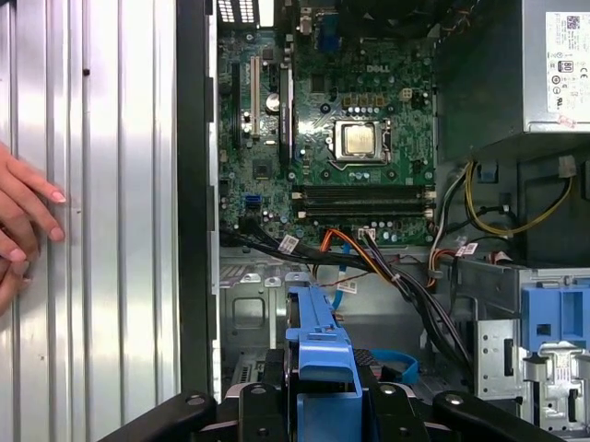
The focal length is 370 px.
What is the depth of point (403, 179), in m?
0.42
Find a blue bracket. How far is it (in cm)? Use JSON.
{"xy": [330, 416], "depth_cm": 10.7}
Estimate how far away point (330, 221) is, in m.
0.41
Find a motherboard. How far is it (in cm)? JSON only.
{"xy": [326, 146], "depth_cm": 41.3}
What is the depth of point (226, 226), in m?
0.40
